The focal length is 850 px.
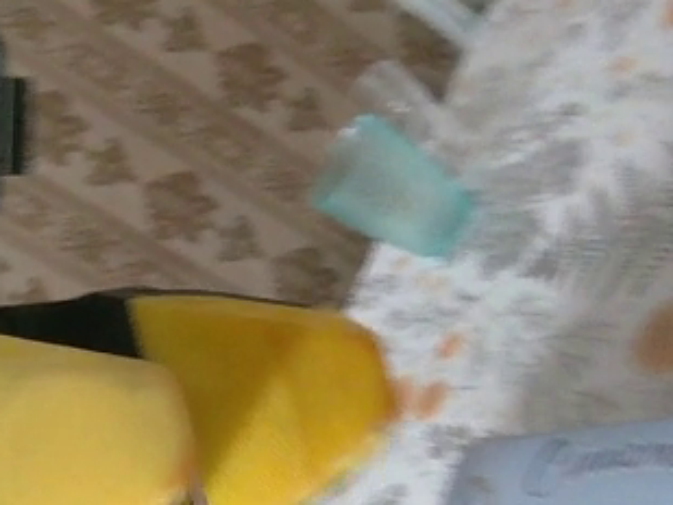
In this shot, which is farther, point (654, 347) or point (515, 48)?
point (515, 48)

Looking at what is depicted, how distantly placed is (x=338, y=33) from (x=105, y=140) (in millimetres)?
255

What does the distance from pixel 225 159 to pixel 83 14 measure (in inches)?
6.90

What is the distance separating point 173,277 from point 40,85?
0.198 metres

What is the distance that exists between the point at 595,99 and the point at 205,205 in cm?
34.4

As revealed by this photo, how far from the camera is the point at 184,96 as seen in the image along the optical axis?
2.510ft

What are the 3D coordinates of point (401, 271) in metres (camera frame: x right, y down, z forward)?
(0.049, 0.015, 0.675)

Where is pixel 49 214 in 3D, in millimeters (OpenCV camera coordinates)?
(-243, -32, 700)

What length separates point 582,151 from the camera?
0.549 metres

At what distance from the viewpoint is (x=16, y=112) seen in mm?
168

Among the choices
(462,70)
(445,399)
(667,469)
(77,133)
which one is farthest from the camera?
(462,70)

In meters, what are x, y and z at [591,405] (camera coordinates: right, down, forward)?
(0.121, 0.074, 0.419)

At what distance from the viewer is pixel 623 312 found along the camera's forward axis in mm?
437

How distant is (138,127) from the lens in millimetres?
743

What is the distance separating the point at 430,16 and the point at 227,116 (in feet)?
0.782

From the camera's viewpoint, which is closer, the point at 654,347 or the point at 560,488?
the point at 560,488

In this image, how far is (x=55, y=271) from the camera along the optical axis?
696mm

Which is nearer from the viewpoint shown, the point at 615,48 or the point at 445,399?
the point at 445,399

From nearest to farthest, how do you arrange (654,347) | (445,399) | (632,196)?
(654,347) → (632,196) → (445,399)

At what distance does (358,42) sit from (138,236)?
0.293m

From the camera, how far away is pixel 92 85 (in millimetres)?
730

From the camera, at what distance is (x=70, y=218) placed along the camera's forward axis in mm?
707

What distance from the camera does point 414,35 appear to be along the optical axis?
34.42 inches
